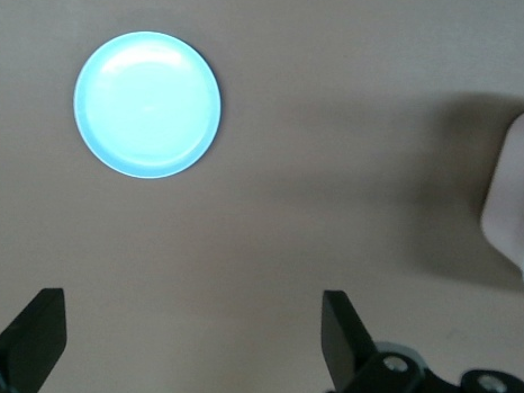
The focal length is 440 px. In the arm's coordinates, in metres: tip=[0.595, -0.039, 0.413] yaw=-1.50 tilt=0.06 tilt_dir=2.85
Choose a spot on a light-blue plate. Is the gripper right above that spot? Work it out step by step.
Light-blue plate: pixel (147, 106)
Going straight down, the gripper lands at: (219, 152)
Gap right in the picture ≈ -0.092 m
Gap up in the picture ≈ 0.064 m
Picture right, in the arm's axes = (cos(yaw), sin(yaw)) = (cos(-1.50), sin(-1.50)) = (0.071, -0.997)
Picture up, in the arm's axes = (-sin(yaw), cos(yaw)) = (0.997, 0.071)
Move = gap right * picture right + gap up * picture up = -0.092 * (0.071, -0.997) + 0.064 * (0.997, 0.071) = (0.057, 0.096) m
New position = tip + move = (0.595, -0.039) + (0.057, 0.096) = (0.652, 0.057) m
Distance to move = sqrt(0.057^2 + 0.096^2) = 0.112 m
Lined up (within 0.02 m)? 0.112 >= 0.02, so no
